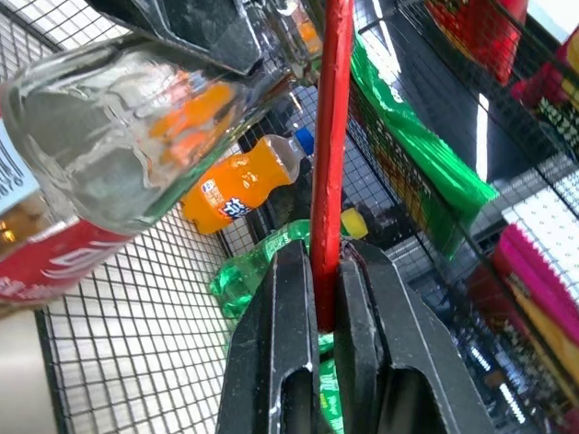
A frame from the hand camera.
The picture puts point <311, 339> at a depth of 6.3 cm.
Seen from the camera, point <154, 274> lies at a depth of 27.3 cm.
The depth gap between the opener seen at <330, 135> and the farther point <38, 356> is 8.3 cm.
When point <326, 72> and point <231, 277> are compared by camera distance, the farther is point <231, 277>.
